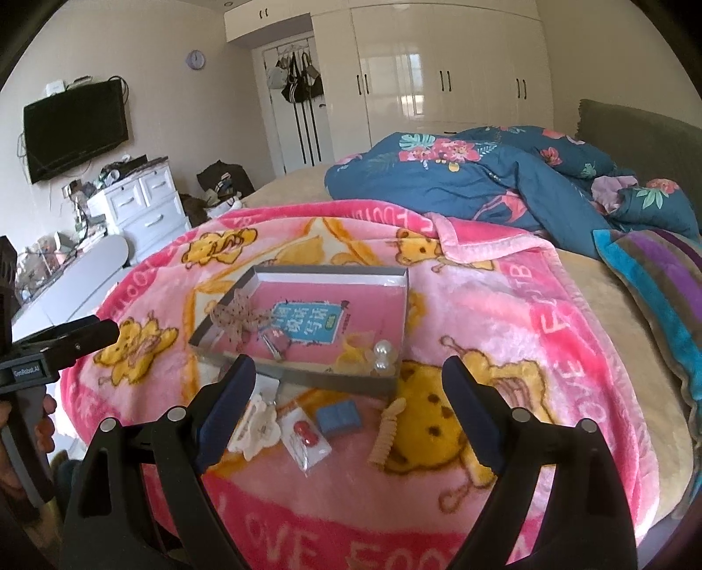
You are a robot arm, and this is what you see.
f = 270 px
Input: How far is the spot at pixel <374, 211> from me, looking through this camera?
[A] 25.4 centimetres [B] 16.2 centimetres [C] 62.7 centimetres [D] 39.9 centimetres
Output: [C] 62.7 centimetres
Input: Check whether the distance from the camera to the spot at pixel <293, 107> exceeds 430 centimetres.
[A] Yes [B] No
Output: [B] No
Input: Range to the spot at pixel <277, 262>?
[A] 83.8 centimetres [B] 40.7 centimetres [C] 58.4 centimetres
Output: [C] 58.4 centimetres
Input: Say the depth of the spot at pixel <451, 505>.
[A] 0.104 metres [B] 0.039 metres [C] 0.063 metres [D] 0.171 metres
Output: [D] 0.171 metres
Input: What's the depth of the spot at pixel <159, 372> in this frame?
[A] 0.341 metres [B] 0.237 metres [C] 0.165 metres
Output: [A] 0.341 metres
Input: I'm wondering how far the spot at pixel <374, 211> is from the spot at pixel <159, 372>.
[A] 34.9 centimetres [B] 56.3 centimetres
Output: [B] 56.3 centimetres
